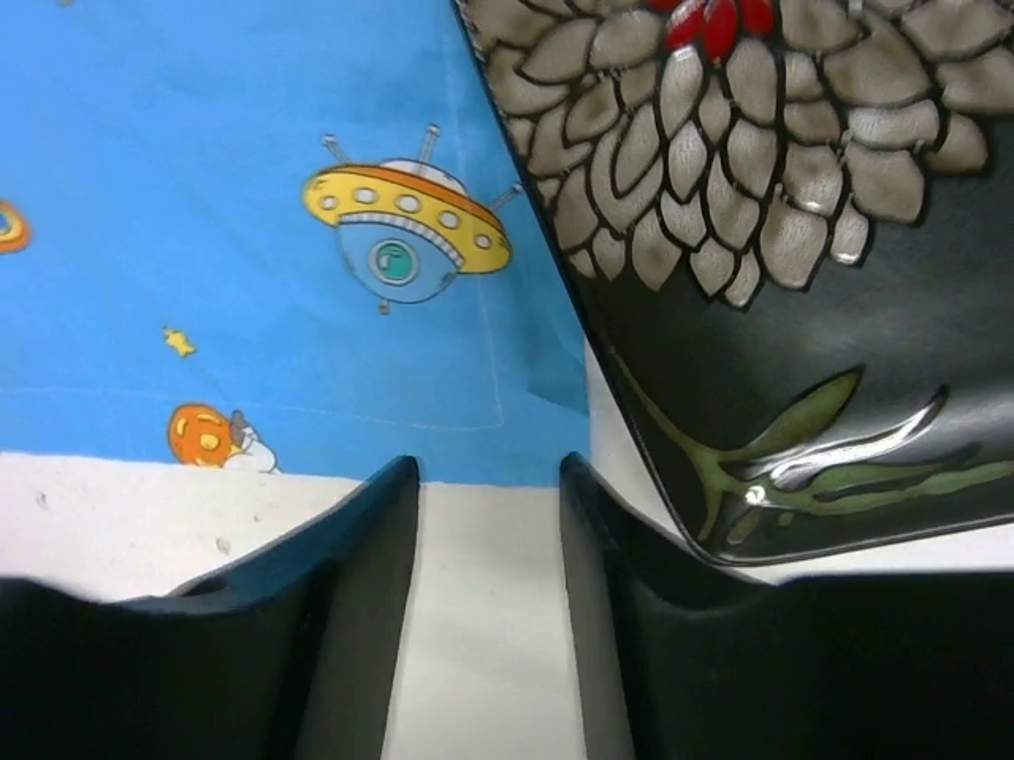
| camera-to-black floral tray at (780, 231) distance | 153 mm |
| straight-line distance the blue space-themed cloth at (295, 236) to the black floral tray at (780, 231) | 135 mm |
